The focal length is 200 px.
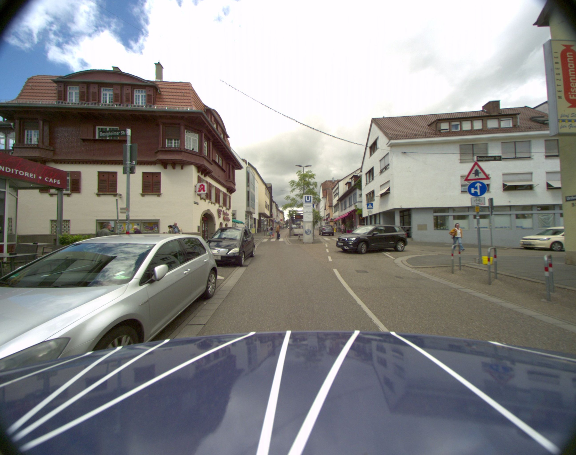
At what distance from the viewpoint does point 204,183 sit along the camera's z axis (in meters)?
16.6

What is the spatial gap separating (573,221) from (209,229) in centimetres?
2014

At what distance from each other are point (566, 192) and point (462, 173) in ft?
41.7

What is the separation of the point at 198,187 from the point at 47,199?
32.4 ft

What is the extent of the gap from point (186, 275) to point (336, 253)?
9.70 meters

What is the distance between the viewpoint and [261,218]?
148 feet

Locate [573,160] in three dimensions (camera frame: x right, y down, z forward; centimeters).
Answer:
(917, -222, 652)

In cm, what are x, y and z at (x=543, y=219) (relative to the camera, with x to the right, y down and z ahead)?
(2110, -88, 1680)

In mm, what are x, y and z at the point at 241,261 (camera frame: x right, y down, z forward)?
(-1916, 1260, 8080)

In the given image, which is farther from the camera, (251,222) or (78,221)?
(251,222)

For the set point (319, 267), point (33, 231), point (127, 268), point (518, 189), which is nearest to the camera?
point (127, 268)

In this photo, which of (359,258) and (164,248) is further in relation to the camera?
(359,258)

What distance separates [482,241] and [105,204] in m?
29.7

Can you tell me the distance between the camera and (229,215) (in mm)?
22174

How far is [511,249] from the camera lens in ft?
50.3

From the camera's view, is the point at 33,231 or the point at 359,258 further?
the point at 33,231

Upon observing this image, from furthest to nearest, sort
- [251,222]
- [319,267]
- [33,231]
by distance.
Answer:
1. [251,222]
2. [33,231]
3. [319,267]

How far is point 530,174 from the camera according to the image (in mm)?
16882

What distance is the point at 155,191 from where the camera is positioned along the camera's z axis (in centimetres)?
1433

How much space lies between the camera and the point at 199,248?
4428mm

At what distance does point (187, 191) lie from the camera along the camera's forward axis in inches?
567

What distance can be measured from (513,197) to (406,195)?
8500 millimetres

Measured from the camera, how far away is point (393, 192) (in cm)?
1821
